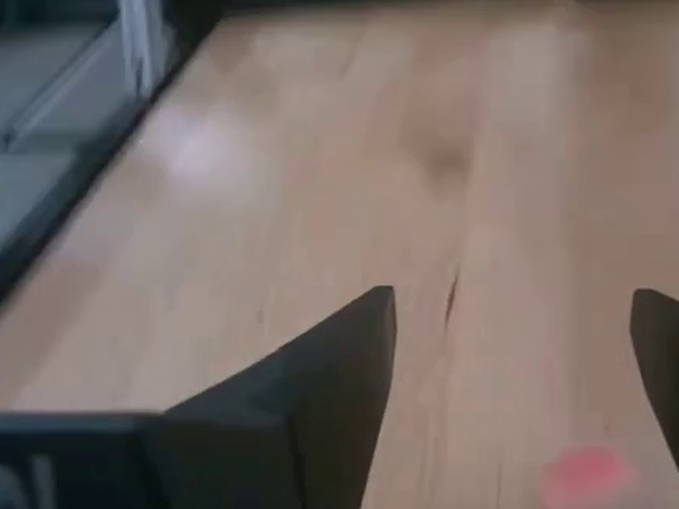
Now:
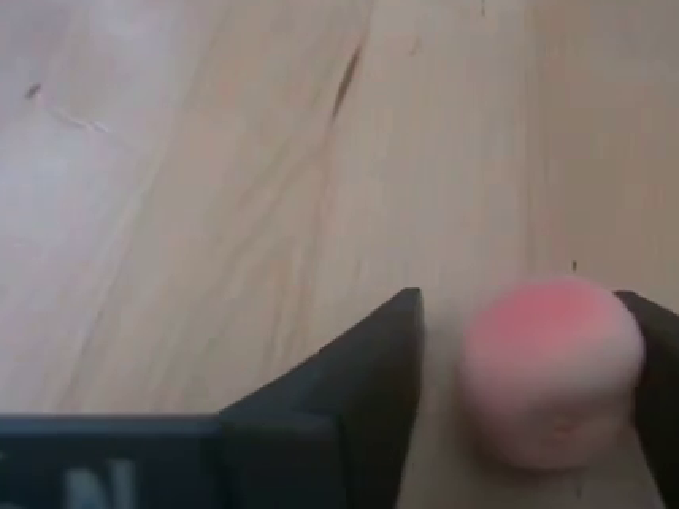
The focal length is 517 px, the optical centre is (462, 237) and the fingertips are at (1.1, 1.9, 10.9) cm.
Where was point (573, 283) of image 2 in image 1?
[605, 449]
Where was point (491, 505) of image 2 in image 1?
out of view
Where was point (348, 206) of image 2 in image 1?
[461, 390]
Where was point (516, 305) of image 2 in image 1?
[570, 472]
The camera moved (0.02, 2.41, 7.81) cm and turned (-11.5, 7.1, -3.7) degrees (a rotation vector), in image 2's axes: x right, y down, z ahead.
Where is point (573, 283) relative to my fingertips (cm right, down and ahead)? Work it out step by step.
In image 1: (605, 449)
Lens distortion: small
Corrected for the turn = (605, 449) rotated by (11.5, -7.1, 3.7) degrees = (522, 338)
Shift in y = 338 - 283 = 55 px
Pixels from centre = 338 - 237 = 101 px
Depth = (focal length * move down - pixels from centre * move ahead) / shift = (517 * 2.41 - 101 * 7.81) / 55 = (1245.97 - 788.81) / 55 = 457.16 / 55 = 8.3 cm
Right of the camera = (x - centre x) * depth / focal length = (573 - 462) * 8.3 / 517 = 1.8 cm
Down from the camera = (y - centre y) * depth / focal length = (283 - 237) * 8.3 / 517 = 0.7 cm
Offset = (right, down, depth) - fingertips = (1.8, 0.7, 8.3) - (1.1, 1.9, 10.9) = (0.7, -1.2, -2.6) cm
Between the fingers? no
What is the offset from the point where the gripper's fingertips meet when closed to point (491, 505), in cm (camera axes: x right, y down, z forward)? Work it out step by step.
In image 1: out of view, so can't triangulate
Depth: about 9.4 cm
Right of the camera = (x - centre x) * depth / focal length = (491 - 462) * 9.4 / 517 = 0.5 cm
Down from the camera = (y - centre y) * depth / focal length = (505 - 237) * 9.4 / 517 = 4.9 cm
Offset = (right, down, depth) - fingertips = (0.5, 4.9, 9.4) - (1.1, 1.9, 10.9) = (-0.6, 3.0, -1.5) cm
Between the fingers? no
